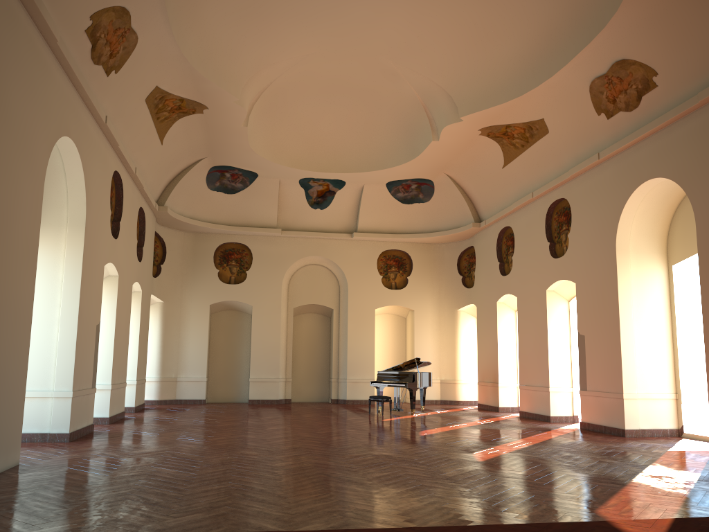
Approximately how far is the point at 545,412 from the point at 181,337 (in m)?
10.8

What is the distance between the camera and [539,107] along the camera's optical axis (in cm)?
1294

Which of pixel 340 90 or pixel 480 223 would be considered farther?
pixel 480 223

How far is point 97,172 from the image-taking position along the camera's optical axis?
426 inches

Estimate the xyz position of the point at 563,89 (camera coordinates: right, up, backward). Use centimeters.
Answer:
(412, 358, -1207)

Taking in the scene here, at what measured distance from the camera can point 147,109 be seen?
12400mm

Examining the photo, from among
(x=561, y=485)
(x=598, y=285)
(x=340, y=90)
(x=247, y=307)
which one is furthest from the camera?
(x=247, y=307)

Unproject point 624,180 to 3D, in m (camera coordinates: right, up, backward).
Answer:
(5.08, 1.72, -11.54)

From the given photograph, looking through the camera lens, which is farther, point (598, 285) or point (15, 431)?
point (598, 285)

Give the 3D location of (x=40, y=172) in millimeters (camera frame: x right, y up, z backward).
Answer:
(-4042, 1287, -7903)

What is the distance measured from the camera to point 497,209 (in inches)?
682

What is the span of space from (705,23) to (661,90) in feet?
4.76

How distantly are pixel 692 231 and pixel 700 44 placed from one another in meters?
3.53

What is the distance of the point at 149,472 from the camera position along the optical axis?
7077 mm

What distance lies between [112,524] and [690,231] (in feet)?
35.3

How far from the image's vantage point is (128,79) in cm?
1089

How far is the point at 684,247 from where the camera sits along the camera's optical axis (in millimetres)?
11493

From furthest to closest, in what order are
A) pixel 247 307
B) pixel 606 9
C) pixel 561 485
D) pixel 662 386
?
1. pixel 247 307
2. pixel 662 386
3. pixel 606 9
4. pixel 561 485

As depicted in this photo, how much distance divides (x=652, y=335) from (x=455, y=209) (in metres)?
8.34

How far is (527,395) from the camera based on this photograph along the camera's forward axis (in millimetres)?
15178

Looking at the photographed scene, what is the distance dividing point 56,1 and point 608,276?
33.8 ft

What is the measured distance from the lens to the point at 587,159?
494 inches

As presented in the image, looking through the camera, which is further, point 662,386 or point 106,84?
point 662,386
